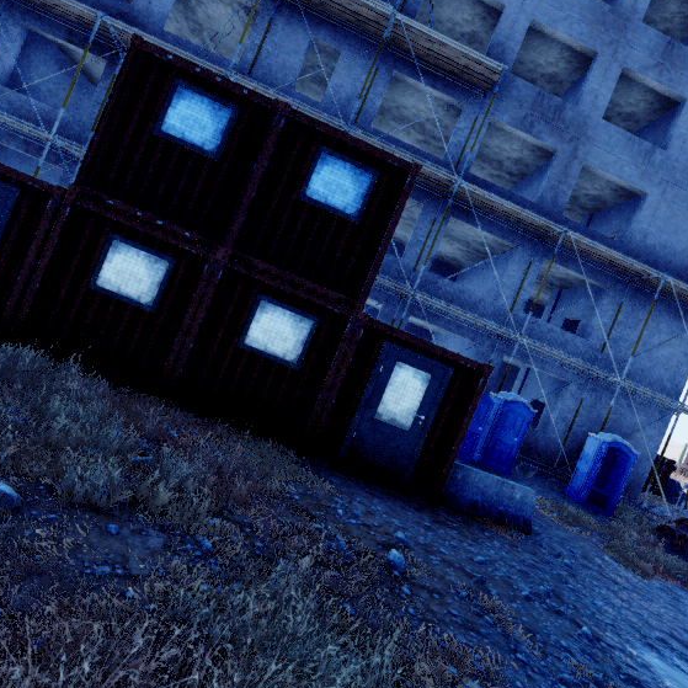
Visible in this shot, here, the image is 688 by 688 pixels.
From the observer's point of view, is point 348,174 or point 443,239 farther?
point 443,239

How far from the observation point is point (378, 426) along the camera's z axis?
22.0 ft

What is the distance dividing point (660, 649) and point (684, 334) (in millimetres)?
14800

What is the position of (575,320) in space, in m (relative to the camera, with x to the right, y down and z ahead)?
(11.52, -1.17, 19.18)

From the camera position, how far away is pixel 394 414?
6713mm

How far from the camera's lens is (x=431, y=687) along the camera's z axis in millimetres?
2893

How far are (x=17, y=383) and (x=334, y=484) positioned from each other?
437cm

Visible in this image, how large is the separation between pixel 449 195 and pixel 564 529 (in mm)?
11370

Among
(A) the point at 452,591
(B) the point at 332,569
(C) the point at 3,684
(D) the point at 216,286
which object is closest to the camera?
(C) the point at 3,684

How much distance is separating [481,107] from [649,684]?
16.0 m

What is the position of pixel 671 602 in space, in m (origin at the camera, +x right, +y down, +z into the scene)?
(5.73, 4.51, 6.77)

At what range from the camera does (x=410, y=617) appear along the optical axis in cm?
364

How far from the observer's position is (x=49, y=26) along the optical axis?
531 inches

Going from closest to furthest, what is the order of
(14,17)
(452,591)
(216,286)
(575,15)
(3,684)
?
(3,684)
(452,591)
(216,286)
(14,17)
(575,15)

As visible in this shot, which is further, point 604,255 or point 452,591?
point 604,255

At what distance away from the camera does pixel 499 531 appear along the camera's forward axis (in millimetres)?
6829

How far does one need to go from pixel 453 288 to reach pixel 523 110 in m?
7.22

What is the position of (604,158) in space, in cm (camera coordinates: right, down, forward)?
(1009, -717, 1477)

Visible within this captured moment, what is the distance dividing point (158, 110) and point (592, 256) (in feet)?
48.0

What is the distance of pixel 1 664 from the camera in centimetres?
206

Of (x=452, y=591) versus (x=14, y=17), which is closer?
(x=452, y=591)

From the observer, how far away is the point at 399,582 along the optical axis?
412cm

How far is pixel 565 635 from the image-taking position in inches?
172
